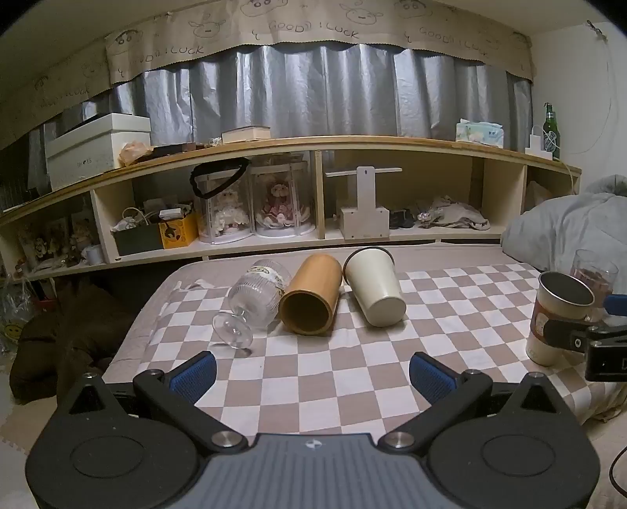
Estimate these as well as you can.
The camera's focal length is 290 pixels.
Question: Does the tan cylinder cup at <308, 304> stay within the width that fits between gripper fingers opened to 10 centimetres?
Answer: Yes

Question: In camera-relative terms, what left/right, up/down and forward/back movement carries the tan cylinder cup at <308, 304> to the position of the checkered cloth at <345, 380>?
Answer: Right 4 centimetres, then down 8 centimetres, then back 10 centimetres

